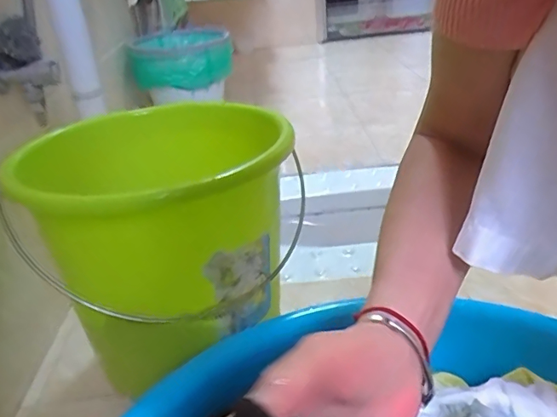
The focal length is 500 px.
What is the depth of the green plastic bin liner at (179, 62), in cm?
136.8
